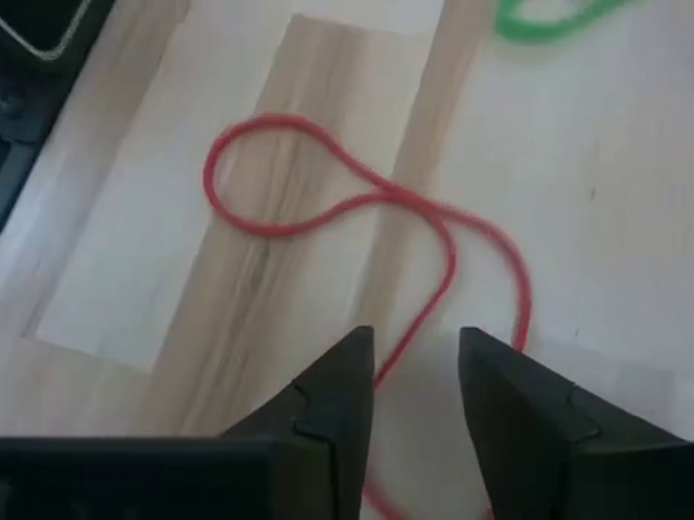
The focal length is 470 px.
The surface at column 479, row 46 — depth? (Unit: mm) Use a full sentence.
The distance from the camera to the surface at column 479, row 46 is 136 mm.
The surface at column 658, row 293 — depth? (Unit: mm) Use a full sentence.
The distance from the camera to the surface at column 658, row 293 is 116 mm.
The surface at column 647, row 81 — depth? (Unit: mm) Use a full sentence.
The distance from the camera to the surface at column 647, row 81 is 130 mm.
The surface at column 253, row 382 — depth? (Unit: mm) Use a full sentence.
The distance from the camera to the surface at column 253, row 382 is 117 mm.
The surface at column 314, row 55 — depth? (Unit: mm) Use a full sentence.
The distance from the camera to the surface at column 314, row 55 is 139 mm.
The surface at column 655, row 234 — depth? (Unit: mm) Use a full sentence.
The distance from the camera to the surface at column 655, row 234 is 119 mm.
